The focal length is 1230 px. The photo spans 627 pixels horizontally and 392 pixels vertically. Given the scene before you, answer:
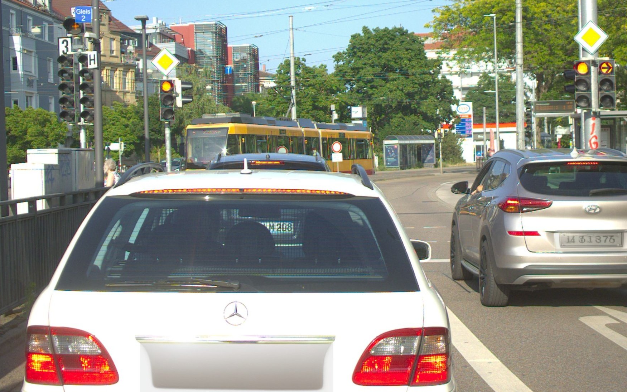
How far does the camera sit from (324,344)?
4434 mm

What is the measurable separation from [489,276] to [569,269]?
4.38ft

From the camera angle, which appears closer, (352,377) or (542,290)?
(352,377)

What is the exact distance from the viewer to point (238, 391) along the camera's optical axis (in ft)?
15.2

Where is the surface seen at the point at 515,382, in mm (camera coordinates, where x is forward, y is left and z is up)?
(8505, -1400, -1284)

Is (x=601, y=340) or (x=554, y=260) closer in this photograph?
(x=601, y=340)

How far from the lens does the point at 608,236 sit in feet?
38.8

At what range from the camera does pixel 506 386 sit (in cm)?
840

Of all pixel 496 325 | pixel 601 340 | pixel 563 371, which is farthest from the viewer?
pixel 496 325

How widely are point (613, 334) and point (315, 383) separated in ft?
21.8

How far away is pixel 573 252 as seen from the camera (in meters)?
11.9

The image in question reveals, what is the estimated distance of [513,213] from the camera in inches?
475

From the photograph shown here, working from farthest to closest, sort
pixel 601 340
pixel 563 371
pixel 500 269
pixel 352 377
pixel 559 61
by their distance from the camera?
pixel 559 61
pixel 500 269
pixel 601 340
pixel 563 371
pixel 352 377

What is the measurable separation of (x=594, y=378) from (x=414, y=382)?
4643 millimetres

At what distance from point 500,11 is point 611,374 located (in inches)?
2433

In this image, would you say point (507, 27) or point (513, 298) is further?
point (507, 27)

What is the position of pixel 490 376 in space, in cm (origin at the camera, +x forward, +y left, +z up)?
(880, -127, -129)

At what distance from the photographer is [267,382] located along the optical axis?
14.8ft

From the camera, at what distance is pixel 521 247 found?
11946 millimetres

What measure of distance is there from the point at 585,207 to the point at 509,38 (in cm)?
6044

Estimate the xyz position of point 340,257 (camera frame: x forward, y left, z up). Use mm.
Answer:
(4458, -99, -220)

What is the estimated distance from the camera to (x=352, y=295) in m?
4.53

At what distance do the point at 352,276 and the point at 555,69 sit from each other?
70.3m
